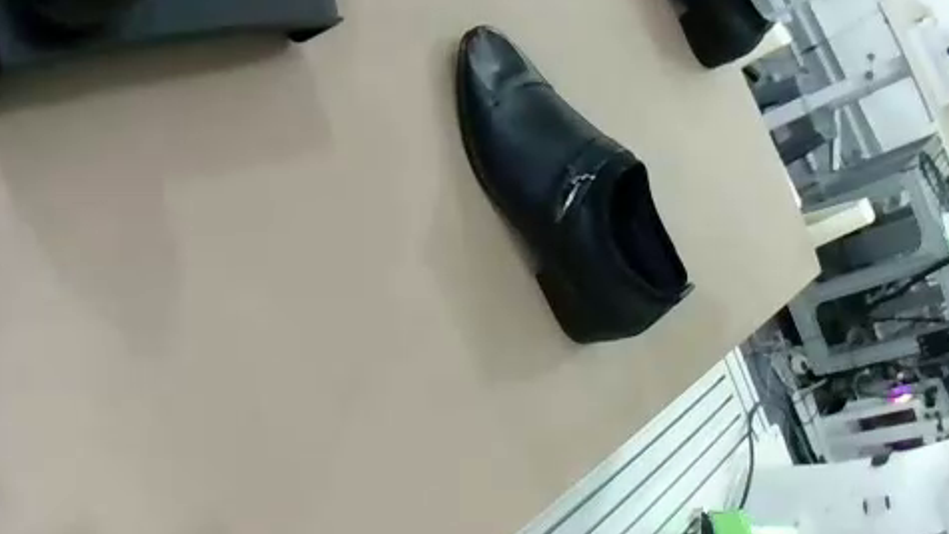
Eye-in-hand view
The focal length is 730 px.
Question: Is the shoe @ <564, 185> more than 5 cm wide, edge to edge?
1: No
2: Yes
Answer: 2

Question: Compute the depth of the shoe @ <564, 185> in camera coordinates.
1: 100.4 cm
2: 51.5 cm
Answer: 2

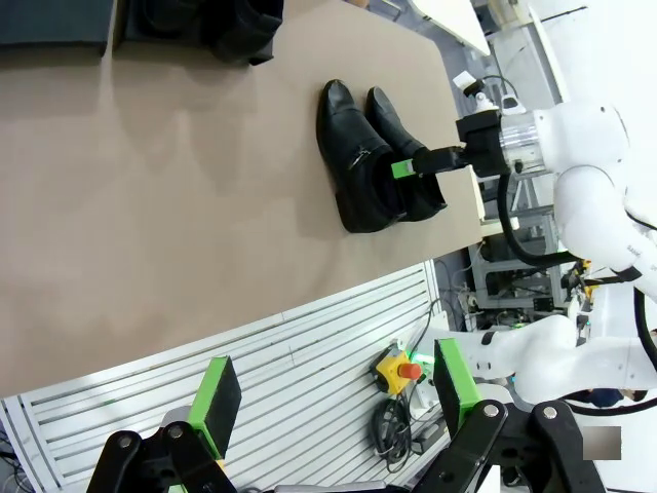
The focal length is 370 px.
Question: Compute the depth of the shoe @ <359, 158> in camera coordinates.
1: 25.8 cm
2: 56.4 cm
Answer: 2

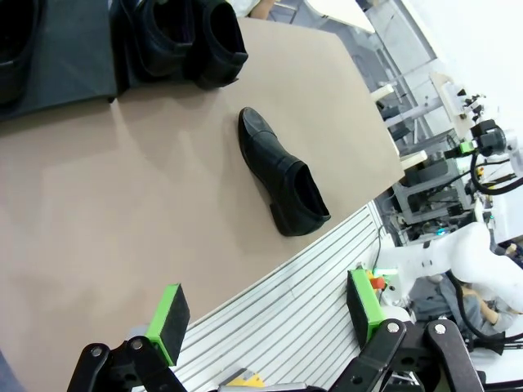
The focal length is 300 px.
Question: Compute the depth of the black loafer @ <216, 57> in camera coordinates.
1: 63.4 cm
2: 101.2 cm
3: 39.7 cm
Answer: 3

